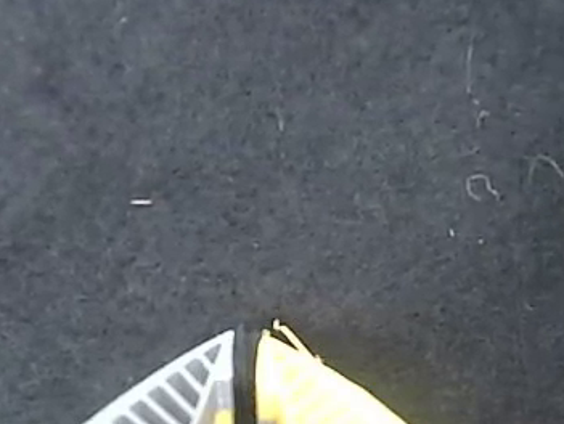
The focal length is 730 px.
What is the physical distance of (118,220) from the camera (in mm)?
125

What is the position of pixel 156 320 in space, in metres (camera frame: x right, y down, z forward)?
(-0.022, 0.019, 0.128)

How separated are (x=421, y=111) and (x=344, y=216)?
0.021 metres

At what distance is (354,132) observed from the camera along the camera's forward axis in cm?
12.2

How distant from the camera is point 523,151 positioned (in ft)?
0.403

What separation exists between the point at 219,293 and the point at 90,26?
1.92 inches

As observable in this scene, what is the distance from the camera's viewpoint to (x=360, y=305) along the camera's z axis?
127 mm

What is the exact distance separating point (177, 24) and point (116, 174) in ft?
0.087

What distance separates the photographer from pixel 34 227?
0.409ft

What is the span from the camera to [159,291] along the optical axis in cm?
12.7

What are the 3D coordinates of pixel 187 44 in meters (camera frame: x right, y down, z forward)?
(-0.015, -0.027, 0.120)

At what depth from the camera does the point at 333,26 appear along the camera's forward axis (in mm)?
119

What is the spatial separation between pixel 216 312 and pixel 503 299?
50 mm

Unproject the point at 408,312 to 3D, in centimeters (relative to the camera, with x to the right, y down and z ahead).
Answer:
(2.2, 1.8, 12.7)

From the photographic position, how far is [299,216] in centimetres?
12.4

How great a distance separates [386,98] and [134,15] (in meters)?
0.043

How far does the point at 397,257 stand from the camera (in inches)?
4.95
